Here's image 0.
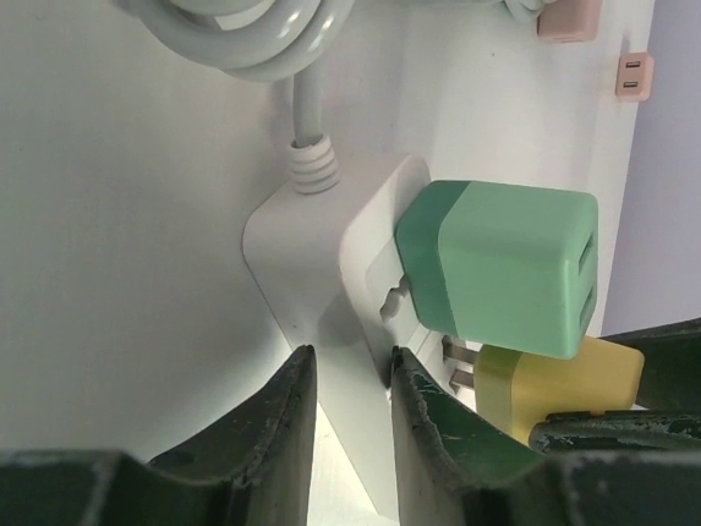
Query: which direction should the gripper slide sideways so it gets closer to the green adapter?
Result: right
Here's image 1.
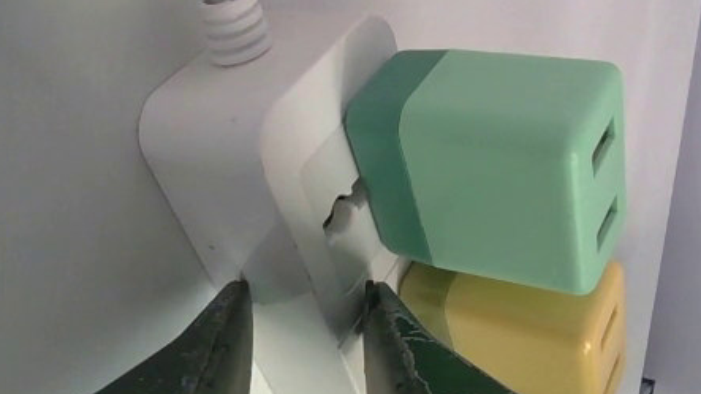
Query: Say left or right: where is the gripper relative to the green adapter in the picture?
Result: left
